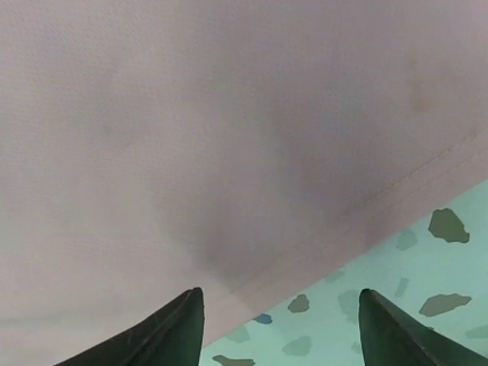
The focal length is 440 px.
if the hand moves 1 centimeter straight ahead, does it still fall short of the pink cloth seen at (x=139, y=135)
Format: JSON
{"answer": true}
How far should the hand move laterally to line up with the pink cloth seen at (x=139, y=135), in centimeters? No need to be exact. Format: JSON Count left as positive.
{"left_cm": 4}
